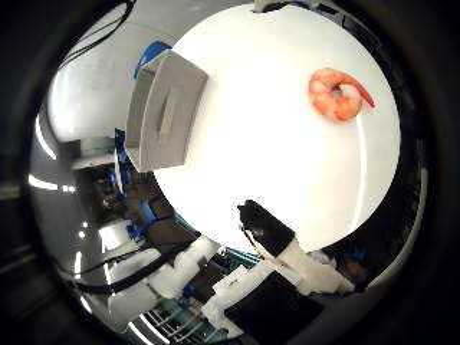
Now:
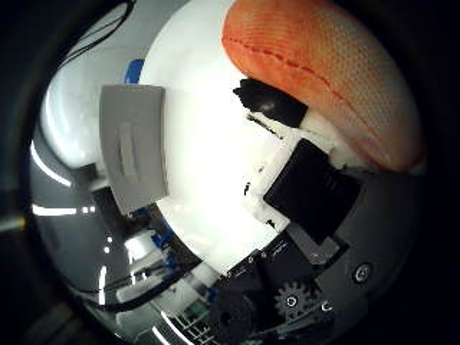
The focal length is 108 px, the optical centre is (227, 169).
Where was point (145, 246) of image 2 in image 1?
[120, 236]
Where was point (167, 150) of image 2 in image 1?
[199, 122]
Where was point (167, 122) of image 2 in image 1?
[206, 101]
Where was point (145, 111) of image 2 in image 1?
[192, 86]
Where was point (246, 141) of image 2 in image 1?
[274, 121]
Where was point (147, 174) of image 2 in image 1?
[175, 138]
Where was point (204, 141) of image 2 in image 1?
[245, 118]
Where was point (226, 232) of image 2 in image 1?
[246, 185]
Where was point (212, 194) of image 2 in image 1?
[241, 154]
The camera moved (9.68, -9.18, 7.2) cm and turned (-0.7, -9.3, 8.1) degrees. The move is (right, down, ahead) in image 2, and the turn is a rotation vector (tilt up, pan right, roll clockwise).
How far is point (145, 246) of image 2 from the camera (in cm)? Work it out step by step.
Match in image 1: (120, 236)
Lens distortion: too large to triangulate
Depth by eye ≈ 387.3 cm
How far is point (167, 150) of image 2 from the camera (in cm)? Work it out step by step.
Match in image 1: (199, 122)
Lens distortion: too large to triangulate
Depth by eye ≈ 25.4 cm
